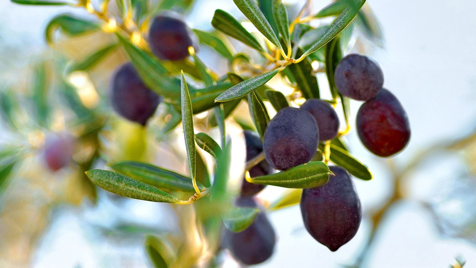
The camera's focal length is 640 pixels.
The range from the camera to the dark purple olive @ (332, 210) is 18.6 centimeters.
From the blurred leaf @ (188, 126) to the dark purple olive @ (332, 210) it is 5.0 centimeters.
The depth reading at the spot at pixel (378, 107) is 19.6 centimeters.
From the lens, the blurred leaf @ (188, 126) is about 17.0 centimeters away.
